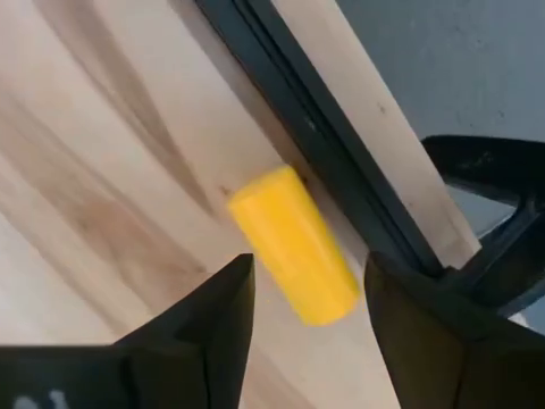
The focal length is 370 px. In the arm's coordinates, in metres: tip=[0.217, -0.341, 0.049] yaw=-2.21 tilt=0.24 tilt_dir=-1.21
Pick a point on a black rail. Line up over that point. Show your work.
Black rail: pixel (329, 148)
Going straight down, the gripper lands at: (289, 240)
Offset right in the image ≈ 0.020 m
Offset up in the image ≈ 0.036 m
Image right, in the arm's axes = (cos(yaw), sin(yaw)) = (cos(-2.21), sin(-2.21)) = (-0.597, -0.803)
Image up, in the arm's axes = (-sin(yaw), cos(yaw)) = (0.803, -0.597)
Move = offset right * image right + offset up * image up = 0.020 * (-0.597, -0.803) + 0.036 * (0.803, -0.597) = (0.017, -0.038) m
New position = tip + move = (0.217, -0.341) + (0.017, -0.038) = (0.234, -0.379) m
Length of the move = sqrt(0.017^2 + (-0.038)^2) = 0.042 m
Lined up to begin with (within 0.02 m)? 0.042 >= 0.02, so no
